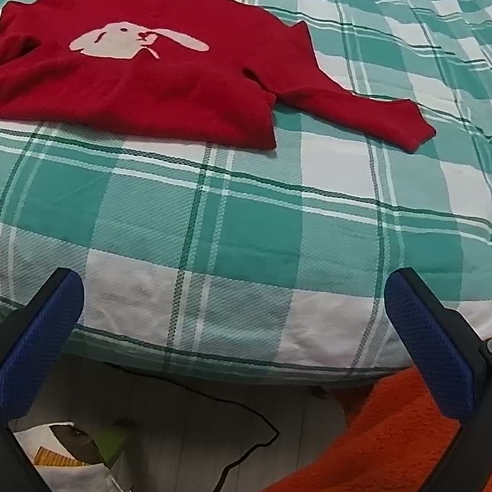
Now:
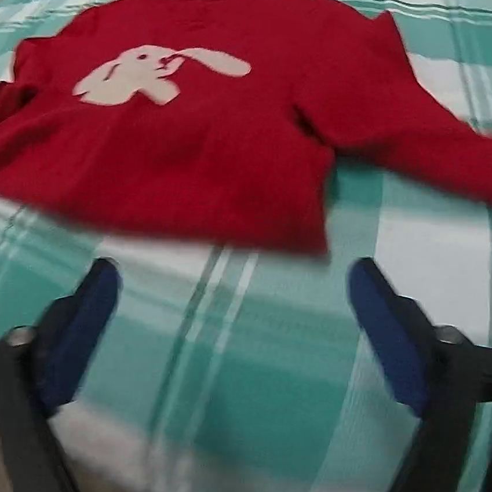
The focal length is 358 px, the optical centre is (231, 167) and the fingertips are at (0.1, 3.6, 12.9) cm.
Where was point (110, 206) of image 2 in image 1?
[135, 118]
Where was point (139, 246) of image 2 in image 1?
[159, 143]
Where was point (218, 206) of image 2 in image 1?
[211, 121]
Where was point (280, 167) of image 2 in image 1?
[249, 99]
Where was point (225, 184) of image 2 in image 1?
[215, 109]
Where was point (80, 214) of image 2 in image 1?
[106, 125]
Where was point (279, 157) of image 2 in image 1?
[247, 93]
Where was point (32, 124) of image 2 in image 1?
[49, 63]
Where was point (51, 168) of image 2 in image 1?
[75, 94]
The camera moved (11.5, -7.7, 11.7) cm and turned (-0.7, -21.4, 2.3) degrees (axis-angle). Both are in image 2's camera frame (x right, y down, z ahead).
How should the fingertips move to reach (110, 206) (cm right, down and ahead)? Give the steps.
Same point in image 1: (135, 118)
Lens distortion: small
Without the rotation = (135, 118) rotated by (0.7, 21.4, -2.3) degrees = (269, 116)
Parallax in x = 269 - 110 = 159 px
Pixels from centre = 269 - 231 = 38 px
Depth = (focal length * move right - pixels from centre * move ahead) / parallax = (358 * 11.5 - 38 * 11.7) / 159 = (4117 - 444.6) / 159 = 3672.4 / 159 = 23.1 cm
Right of the camera ~ -8.2 cm
Down from the camera ~ 2.6 cm
Offset = (right, down, depth) - fingertips = (-8.2, 2.6, 23.1) - (0.1, 3.6, 12.9) = (-8.3, -1.0, 10.2) cm
Between the fingers? no
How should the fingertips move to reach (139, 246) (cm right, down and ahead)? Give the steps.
Same point in image 1: (159, 143)
Lens distortion: small
Without the rotation = (159, 143) rotated by (0.7, 21.4, -2.3) degrees = (293, 139)
Parallax in x = 293 - 139 = 154 px
Pixels from centre = 293 - 231 = 62 px
Depth = (focal length * move right - pixels from centre * move ahead) / parallax = (358 * 11.5 - 62 * 11.7) / 154 = (4117 - 725.4) / 154 = 3391.6 / 154 = 22.0 cm
Right of the camera ~ -5.9 cm
Down from the camera ~ 5.1 cm
Offset = (right, down, depth) - fingertips = (-5.9, 5.1, 22.0) - (0.1, 3.6, 12.9) = (-6.0, 1.5, 9.1) cm
Between the fingers? no
